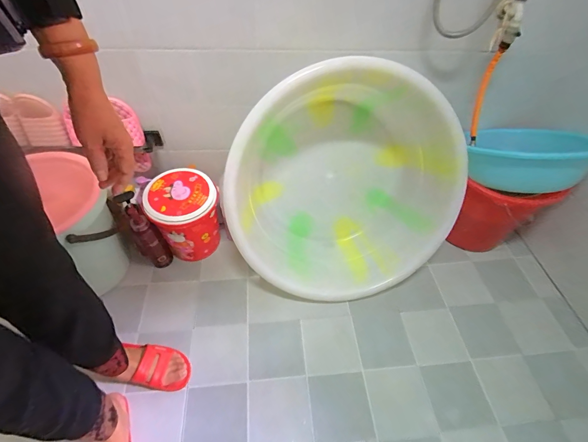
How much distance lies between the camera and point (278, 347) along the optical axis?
0.842 metres

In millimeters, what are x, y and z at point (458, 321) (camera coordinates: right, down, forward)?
(477, 289, 881)

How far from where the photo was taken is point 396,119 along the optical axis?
88.8cm

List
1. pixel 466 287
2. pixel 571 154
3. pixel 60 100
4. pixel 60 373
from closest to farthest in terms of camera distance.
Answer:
pixel 60 373 → pixel 571 154 → pixel 60 100 → pixel 466 287

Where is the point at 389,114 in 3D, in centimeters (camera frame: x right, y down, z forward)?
(28.3, -31.3, 90.0)

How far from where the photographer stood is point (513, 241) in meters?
1.063

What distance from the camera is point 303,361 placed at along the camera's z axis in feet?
2.691

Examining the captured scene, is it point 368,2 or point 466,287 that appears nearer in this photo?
point 368,2

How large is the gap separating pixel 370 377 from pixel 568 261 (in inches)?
28.33

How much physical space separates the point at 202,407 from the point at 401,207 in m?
0.798

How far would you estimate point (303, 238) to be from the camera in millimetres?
1018

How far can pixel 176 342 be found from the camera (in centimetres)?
84.2

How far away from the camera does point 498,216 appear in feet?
2.671

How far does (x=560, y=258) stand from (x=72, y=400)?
131.1cm

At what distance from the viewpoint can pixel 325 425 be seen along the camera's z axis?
735 mm

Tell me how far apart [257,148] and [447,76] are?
1.887 feet

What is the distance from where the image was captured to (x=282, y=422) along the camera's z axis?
2.414ft

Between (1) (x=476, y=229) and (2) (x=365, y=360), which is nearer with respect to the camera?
(2) (x=365, y=360)

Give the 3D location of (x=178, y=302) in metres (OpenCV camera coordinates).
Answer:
(-0.352, 0.247, 0.928)

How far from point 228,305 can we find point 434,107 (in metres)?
0.772

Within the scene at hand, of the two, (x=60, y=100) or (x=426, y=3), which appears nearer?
(x=426, y=3)

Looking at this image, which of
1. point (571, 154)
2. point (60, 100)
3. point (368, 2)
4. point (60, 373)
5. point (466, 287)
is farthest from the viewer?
point (466, 287)

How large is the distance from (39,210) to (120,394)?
519 mm
